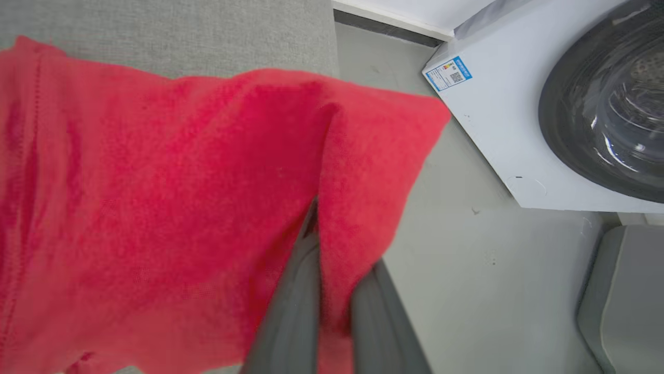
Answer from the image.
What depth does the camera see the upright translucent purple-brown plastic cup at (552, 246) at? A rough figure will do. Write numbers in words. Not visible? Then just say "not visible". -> not visible
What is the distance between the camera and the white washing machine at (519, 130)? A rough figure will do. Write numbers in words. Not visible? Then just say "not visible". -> sixty-two centimetres
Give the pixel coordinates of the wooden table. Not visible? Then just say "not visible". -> not visible
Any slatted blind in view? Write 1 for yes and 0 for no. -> 0
